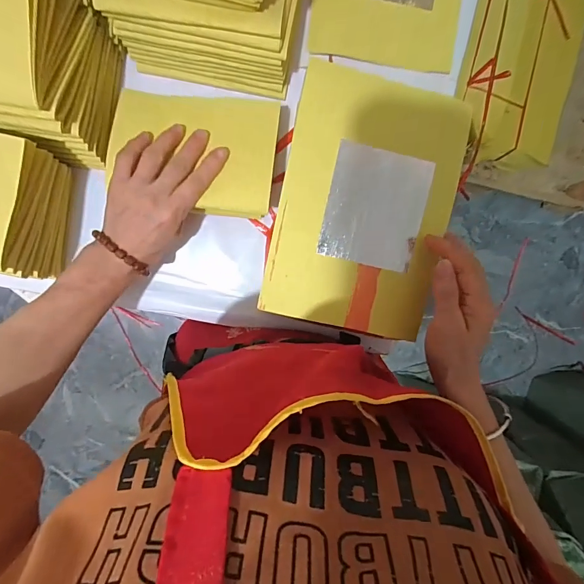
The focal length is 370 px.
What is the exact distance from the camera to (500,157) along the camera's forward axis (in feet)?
3.692

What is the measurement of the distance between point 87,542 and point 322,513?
104 millimetres

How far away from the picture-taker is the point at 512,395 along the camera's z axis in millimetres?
1519

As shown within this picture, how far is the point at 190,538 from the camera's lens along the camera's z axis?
15.1cm

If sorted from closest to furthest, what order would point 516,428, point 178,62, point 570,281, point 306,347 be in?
point 306,347 → point 178,62 → point 516,428 → point 570,281

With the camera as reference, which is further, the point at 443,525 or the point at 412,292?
the point at 412,292

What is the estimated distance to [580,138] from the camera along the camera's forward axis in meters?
1.280

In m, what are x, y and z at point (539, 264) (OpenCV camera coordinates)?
(0.956, -0.106, 1.445)

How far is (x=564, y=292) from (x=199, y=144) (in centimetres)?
157.6

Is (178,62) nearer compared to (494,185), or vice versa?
(178,62)

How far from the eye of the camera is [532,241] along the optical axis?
1438 millimetres

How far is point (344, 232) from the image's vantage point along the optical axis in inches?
13.58

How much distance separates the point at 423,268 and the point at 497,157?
99.7 cm

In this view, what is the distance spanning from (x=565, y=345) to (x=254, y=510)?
1682 mm

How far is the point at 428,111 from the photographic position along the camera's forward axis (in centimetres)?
32.6

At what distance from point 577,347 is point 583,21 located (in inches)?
42.90

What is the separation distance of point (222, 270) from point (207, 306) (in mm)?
45

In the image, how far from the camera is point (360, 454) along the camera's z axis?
205 mm

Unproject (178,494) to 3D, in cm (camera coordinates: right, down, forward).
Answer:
(-5.0, 9.0, 16.6)

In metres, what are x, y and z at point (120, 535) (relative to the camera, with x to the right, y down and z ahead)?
(-0.075, 0.106, 0.163)

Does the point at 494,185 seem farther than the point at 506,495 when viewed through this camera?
Yes

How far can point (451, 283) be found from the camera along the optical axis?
30.1 cm

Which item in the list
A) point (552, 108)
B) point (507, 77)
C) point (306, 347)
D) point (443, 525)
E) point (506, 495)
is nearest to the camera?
point (443, 525)
